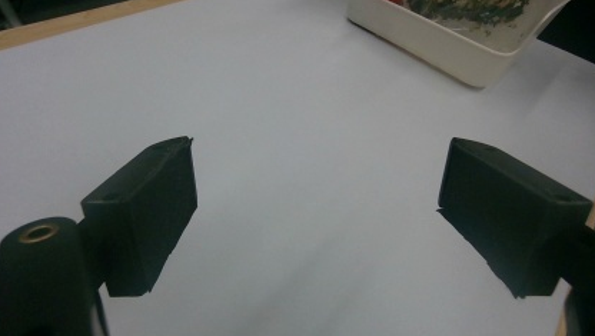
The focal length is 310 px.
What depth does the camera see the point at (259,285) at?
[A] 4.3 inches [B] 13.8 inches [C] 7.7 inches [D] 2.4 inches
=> C
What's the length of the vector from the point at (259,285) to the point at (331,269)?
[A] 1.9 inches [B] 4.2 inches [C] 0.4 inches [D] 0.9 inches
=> A
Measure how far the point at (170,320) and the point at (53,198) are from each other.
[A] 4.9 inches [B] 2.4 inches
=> A
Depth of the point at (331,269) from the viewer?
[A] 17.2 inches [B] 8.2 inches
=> B
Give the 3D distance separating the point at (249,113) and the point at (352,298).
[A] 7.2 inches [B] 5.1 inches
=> A
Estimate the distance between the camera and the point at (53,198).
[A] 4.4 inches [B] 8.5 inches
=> B
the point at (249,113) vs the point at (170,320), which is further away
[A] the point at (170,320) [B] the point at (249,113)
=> B
